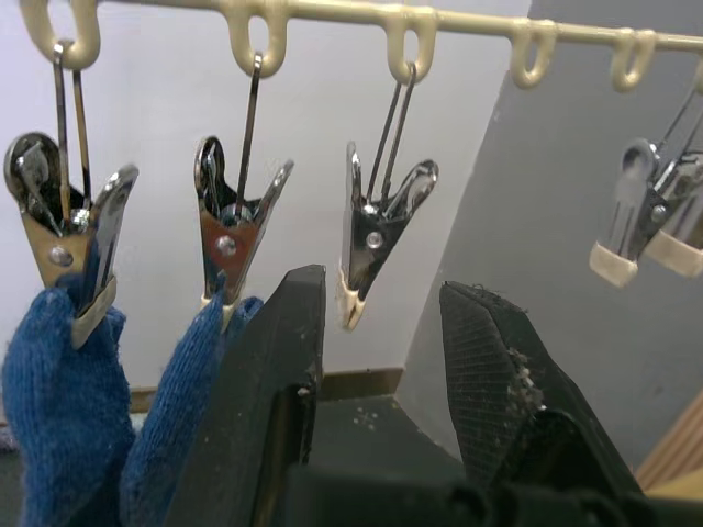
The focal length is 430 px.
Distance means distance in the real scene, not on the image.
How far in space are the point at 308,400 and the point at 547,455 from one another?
0.122ft

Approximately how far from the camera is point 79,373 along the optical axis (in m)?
0.126

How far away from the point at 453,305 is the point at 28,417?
0.370 ft

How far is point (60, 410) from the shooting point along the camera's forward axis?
120 mm

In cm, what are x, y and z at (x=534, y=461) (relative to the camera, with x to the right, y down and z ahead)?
(2.9, 3.1, 6.6)

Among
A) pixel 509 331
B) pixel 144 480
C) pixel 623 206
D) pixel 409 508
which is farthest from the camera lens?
pixel 623 206

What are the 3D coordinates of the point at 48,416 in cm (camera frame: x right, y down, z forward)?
(-7.9, 4.2, 11.7)

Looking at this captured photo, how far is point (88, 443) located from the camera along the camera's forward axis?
0.122m

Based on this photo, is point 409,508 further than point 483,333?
No

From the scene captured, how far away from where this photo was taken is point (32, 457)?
0.377ft

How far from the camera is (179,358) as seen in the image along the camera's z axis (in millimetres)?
130

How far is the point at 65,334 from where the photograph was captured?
12.2 centimetres

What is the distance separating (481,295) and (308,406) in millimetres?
46

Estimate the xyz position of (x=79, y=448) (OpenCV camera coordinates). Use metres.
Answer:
(-0.072, 0.052, 0.120)

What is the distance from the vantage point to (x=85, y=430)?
123 millimetres

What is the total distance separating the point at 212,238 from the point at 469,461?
0.107m

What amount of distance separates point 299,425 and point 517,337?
0.041 metres

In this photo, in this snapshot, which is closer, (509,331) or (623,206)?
(509,331)

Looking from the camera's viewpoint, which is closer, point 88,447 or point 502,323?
point 502,323

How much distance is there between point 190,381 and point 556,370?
98 mm

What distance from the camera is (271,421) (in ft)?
0.199

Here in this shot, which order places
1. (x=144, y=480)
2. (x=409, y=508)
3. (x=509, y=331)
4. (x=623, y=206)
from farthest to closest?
1. (x=623, y=206)
2. (x=144, y=480)
3. (x=509, y=331)
4. (x=409, y=508)

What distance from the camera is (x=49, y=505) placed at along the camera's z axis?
0.114 meters
